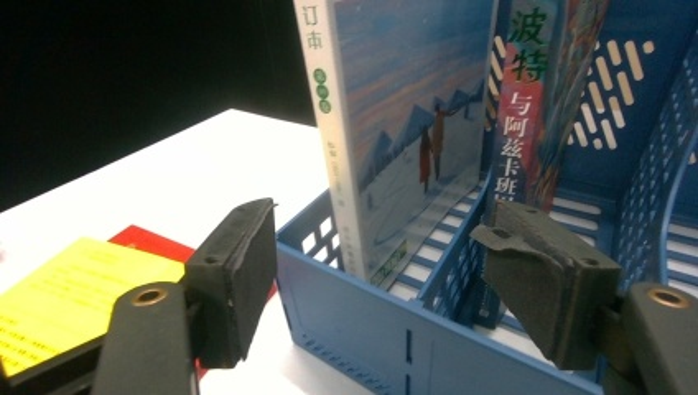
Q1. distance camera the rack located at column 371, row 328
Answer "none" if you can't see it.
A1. 0.168 metres

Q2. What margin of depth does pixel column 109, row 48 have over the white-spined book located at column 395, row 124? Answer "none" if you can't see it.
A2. 0.854 metres

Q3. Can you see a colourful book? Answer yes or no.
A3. yes

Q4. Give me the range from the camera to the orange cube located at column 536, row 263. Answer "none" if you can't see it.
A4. none

